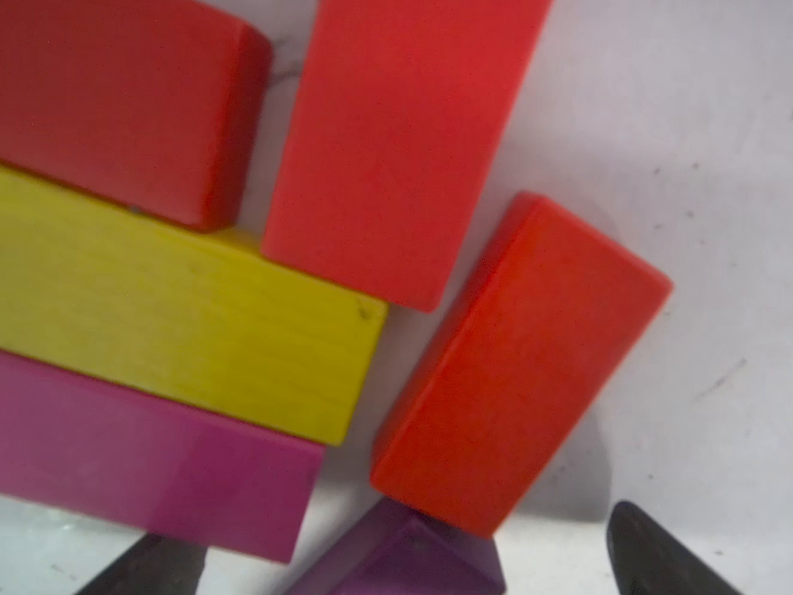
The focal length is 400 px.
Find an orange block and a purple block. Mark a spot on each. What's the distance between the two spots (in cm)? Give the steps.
Orange block: at (559, 303), depth ≈ 6.7 cm
Purple block: at (84, 445), depth ≈ 7.2 cm
Gap across the image ≈ 8.7 cm
Depth gap = 7.2 - 6.7 = 0.5 cm
Straight-line distance = √(gap across the image² + depth gap²) = √(8.7² + 0.5²) = 8.7 cm
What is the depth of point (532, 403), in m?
0.072
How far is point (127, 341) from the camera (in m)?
0.067
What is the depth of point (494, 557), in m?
0.085
